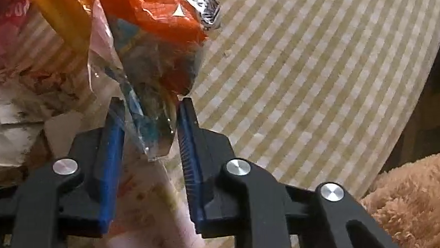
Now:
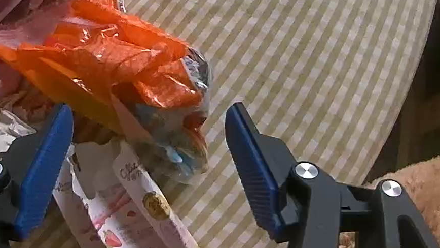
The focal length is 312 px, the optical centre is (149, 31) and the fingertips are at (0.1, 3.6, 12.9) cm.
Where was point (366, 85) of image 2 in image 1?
[387, 70]
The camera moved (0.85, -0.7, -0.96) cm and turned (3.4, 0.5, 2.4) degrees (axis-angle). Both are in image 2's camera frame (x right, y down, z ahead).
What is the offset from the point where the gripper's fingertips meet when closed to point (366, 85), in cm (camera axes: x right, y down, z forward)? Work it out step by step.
Match in image 1: (387, 70)
Lens distortion: too large to triangulate
Depth by eye: about 14.9 cm
Right of the camera: about 12.7 cm
Down from the camera: about 3.2 cm
Offset = (right, down, depth) - fingertips = (12.7, 3.2, 14.9) - (0.1, 3.6, 12.9) = (12.6, -0.4, 2.0) cm
If I closed now, would that point be between the fingertips? no
